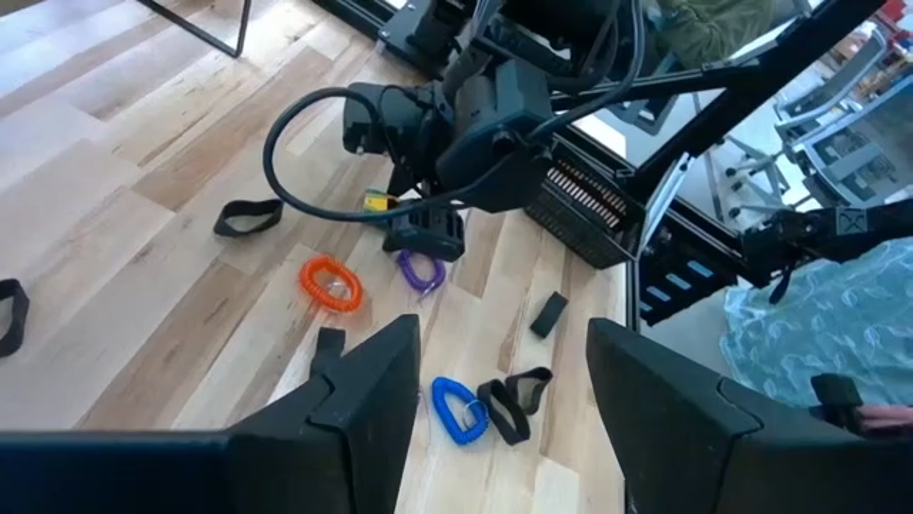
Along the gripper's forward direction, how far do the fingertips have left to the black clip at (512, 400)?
23.4 cm.
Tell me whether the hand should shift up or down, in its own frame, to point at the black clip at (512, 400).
Down.
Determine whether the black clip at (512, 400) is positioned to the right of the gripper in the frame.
Yes.
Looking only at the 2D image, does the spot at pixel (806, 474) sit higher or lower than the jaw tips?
Lower.
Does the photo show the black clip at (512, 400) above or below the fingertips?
Below.
